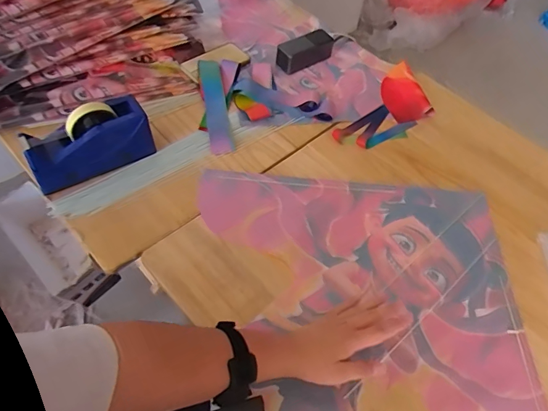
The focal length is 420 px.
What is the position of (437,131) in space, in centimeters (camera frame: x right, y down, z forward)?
(34.1, -15.4, 87.8)

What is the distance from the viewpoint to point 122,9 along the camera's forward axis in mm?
898

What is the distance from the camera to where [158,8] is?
3.025ft

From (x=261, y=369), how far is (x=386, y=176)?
45.9 cm

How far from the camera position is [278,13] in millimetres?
1063

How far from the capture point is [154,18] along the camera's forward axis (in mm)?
918

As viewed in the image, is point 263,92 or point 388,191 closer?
point 388,191

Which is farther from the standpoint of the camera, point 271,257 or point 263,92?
point 263,92

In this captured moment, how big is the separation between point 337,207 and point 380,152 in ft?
0.563

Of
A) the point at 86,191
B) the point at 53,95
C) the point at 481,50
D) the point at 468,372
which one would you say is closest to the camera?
the point at 468,372

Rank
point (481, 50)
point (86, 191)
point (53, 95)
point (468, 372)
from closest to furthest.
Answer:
point (468, 372)
point (86, 191)
point (53, 95)
point (481, 50)

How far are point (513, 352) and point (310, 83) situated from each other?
2.100 ft

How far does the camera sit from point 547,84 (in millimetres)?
1882

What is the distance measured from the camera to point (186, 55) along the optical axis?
3.042 feet

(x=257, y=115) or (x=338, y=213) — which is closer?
(x=338, y=213)

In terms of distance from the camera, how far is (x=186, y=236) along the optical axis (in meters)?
0.694

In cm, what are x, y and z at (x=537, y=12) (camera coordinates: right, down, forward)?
(129.7, -94.8, 207.1)

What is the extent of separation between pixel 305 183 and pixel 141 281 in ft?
1.989

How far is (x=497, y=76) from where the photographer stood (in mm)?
1880

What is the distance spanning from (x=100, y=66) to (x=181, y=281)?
493mm

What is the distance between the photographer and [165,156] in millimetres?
782

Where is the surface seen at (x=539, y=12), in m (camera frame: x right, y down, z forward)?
(1.306, -0.953, 2.075)

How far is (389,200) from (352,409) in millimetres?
362
